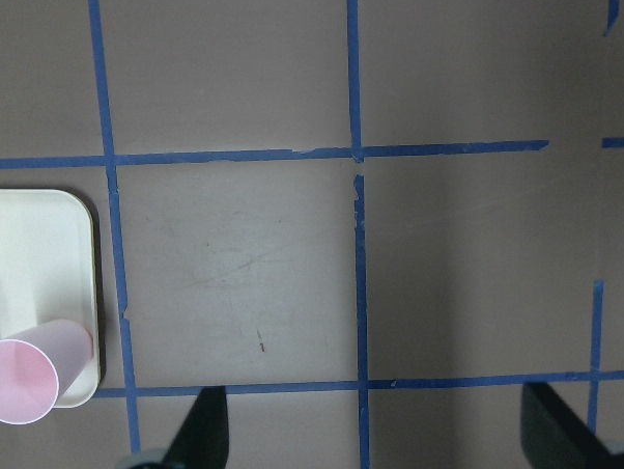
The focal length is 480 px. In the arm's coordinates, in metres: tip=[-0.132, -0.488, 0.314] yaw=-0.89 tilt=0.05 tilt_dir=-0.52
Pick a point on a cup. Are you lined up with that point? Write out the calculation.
Cup: pixel (28, 373)
Spot straight below the gripper: (334, 248)
Offset right in the picture ~ -0.300 m
Offset up in the picture ~ -0.108 m
Picture right, in the arm's axes = (cos(yaw), sin(yaw)) = (cos(-0.89), sin(-0.89)) = (0.629, -0.777)
Picture up, in the arm's axes = (-sin(yaw), cos(yaw)) = (0.777, 0.629)
Move = offset right * picture right + offset up * picture up = -0.300 * (0.629, -0.777) + (-0.108) * (0.777, 0.629) = (-0.273, 0.165) m
Goal = tip + move = (-0.132, -0.488) + (-0.273, 0.165) = (-0.405, -0.323) m
Distance to move = sqrt((-0.273)**2 + 0.165**2) = 0.319 m
Lined up (within 0.02 m)? 0.319 >= 0.02, so no
